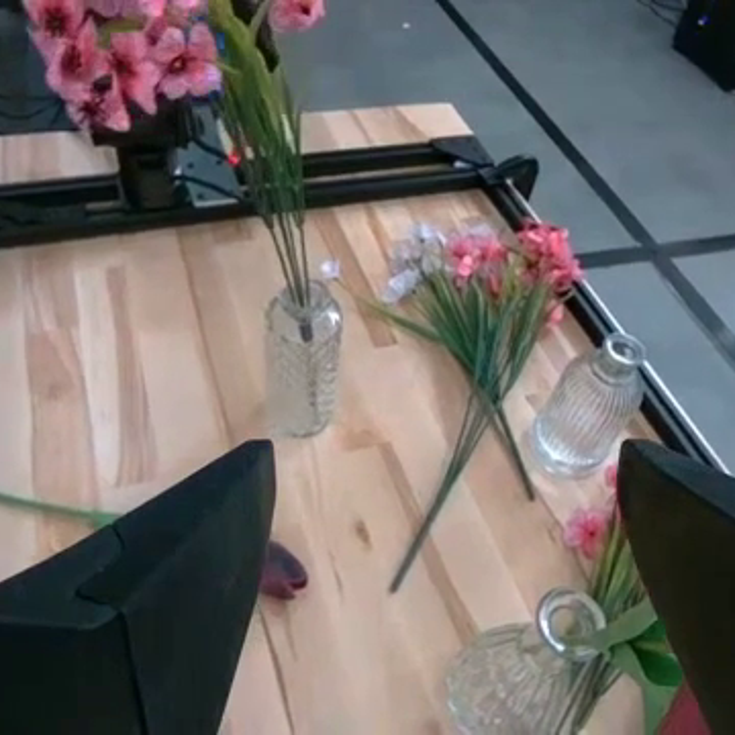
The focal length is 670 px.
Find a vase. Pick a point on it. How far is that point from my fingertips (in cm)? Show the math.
Where the fingertips would meet: at (465, 473), depth: about 10.9 cm
Vase: at (303, 339), depth: about 45.7 cm
Ahead = object depth - fingertip depth = 45.7 - 10.9 = 34.8 cm
Right of the fingertips: about -7.8 cm
Down from the fingertips: about -3.3 cm
Distance = sqrt(ahead^2 + right^2 + down^2) = sqrt(34.8^2 + (-7.8)^2 + (-3.3)^2) = 35.8 cm
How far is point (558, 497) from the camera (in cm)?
52.7
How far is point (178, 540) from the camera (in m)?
0.071
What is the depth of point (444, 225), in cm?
72.5
